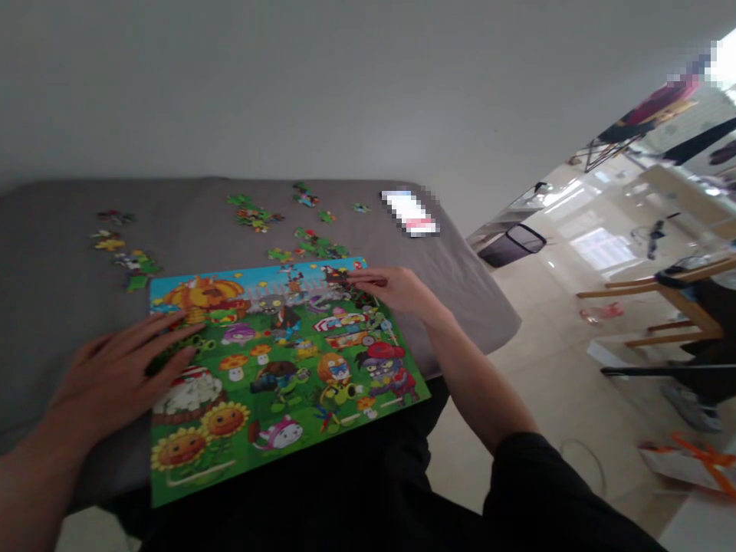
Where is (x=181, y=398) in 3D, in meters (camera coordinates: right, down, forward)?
(-0.194, 0.170, 0.260)

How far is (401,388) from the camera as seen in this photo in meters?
0.320

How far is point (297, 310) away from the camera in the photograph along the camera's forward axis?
1.147 feet

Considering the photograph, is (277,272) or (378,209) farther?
(378,209)

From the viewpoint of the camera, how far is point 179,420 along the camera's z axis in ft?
0.822

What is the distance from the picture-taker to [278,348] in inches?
12.31

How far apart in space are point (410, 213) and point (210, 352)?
46.7cm

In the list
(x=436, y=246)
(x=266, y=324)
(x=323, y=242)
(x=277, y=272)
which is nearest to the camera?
(x=266, y=324)

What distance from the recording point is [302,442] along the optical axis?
0.264 m

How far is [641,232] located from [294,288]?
127.61 inches

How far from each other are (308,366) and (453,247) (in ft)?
1.287

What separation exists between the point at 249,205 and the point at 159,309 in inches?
9.99

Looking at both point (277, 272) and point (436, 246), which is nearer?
point (277, 272)

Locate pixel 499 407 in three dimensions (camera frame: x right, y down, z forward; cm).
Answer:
(15.4, 20.3, 28.2)

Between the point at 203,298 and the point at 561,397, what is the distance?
1.496 metres

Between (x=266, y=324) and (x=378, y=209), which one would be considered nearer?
(x=266, y=324)

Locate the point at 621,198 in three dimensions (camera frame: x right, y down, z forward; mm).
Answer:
(3002, -1228, 2846)

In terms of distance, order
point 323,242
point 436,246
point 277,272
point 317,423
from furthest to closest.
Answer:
point 436,246 → point 323,242 → point 277,272 → point 317,423

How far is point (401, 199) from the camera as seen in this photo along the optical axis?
20.87 inches

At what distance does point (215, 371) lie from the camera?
28.0cm

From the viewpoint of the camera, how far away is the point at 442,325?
0.302m

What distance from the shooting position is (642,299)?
1.648 m

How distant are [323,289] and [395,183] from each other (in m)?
0.382
